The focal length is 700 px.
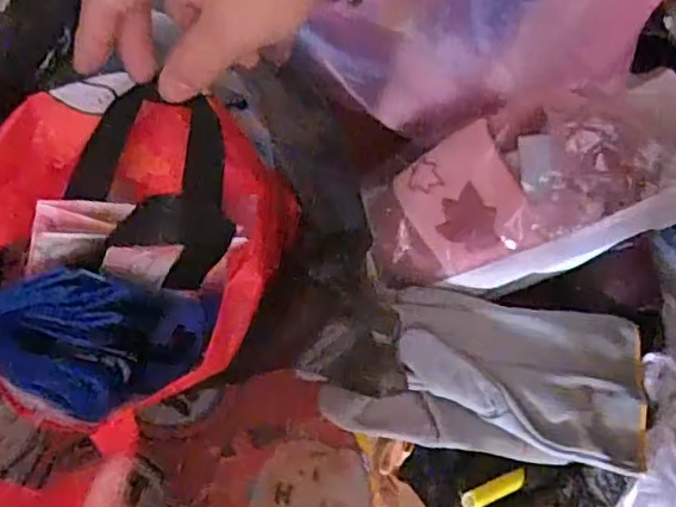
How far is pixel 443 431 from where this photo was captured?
0.552m

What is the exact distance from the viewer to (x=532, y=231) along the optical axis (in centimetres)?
54.3

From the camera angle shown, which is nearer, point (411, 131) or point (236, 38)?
point (236, 38)

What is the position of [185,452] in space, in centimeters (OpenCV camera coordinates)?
(-13.5, 17.6, 63.1)

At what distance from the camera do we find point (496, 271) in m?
0.574

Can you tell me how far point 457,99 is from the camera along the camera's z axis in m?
0.575

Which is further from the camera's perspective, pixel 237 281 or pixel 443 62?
pixel 443 62

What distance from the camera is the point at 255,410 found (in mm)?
636

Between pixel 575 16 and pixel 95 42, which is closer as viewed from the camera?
pixel 95 42

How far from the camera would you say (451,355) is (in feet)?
1.841

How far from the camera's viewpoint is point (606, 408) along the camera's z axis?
559mm

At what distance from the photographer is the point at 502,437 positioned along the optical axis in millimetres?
553

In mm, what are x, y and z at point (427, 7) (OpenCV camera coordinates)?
(67, -182, 518)

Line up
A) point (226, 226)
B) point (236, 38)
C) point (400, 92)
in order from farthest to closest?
1. point (400, 92)
2. point (226, 226)
3. point (236, 38)

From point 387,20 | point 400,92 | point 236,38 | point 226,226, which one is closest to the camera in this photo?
point 236,38

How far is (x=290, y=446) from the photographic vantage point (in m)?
0.629

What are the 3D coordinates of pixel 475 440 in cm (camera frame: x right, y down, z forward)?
(10.9, 14.9, 55.2)

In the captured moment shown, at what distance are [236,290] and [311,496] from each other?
0.242 m

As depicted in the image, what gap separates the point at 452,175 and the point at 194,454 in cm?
33.2

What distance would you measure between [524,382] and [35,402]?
0.354m

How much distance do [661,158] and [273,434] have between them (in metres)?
0.395

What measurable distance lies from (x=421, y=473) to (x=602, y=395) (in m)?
0.161

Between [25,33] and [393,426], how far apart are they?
2.013 feet
